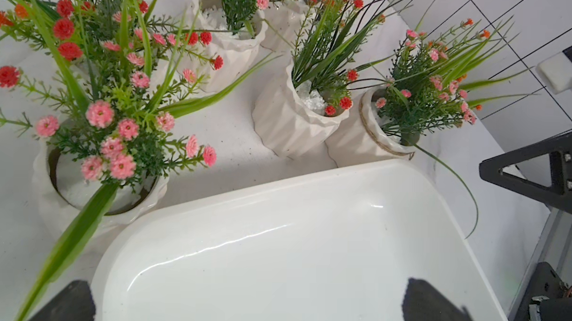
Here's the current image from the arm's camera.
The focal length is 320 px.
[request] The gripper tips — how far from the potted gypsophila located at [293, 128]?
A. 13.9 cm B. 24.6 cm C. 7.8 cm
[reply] B.
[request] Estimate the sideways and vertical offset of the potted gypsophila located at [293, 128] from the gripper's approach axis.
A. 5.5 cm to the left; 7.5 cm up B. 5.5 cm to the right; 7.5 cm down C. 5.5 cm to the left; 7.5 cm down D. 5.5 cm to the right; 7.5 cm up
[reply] B.
